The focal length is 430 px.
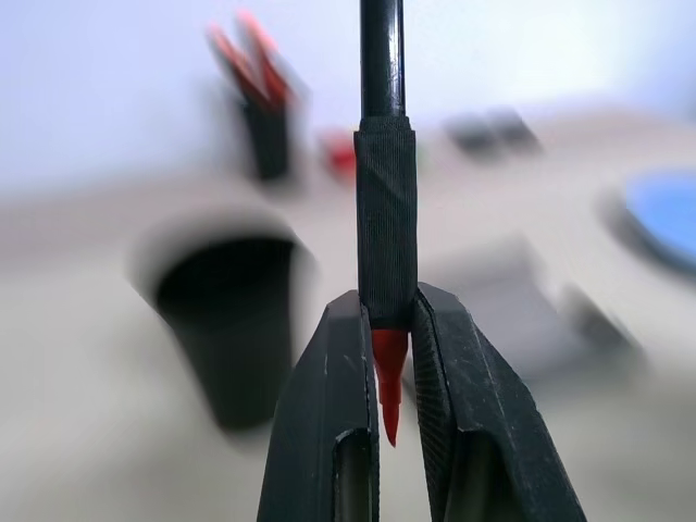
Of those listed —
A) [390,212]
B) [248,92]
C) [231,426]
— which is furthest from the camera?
[248,92]

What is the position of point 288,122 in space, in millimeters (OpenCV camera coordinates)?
(-70, -163, 498)

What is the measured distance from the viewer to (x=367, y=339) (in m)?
0.079

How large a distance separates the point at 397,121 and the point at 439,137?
2.061ft

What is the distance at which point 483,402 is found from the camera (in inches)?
2.48

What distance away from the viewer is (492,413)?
62 mm

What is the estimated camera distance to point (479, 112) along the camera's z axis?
68.9cm

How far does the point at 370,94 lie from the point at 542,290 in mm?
347

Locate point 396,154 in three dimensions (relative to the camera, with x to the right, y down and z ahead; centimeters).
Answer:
(1.0, -2.3, 9.2)

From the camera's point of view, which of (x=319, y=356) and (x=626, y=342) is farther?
(x=626, y=342)

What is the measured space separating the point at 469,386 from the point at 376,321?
34mm

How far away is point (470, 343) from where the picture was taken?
0.244 feet

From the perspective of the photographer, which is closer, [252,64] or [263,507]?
[263,507]

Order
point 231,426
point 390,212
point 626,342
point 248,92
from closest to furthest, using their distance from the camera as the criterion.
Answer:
point 390,212 < point 231,426 < point 626,342 < point 248,92

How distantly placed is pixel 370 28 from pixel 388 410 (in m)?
0.087

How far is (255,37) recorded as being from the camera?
52.2 cm

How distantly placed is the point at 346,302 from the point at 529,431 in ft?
0.149

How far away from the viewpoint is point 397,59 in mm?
95

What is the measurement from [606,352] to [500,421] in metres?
0.317

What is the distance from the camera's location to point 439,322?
82mm

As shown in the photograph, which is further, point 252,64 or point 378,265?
point 252,64

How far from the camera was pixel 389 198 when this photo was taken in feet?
0.304

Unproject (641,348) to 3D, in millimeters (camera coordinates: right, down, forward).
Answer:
(222, 65, 325)
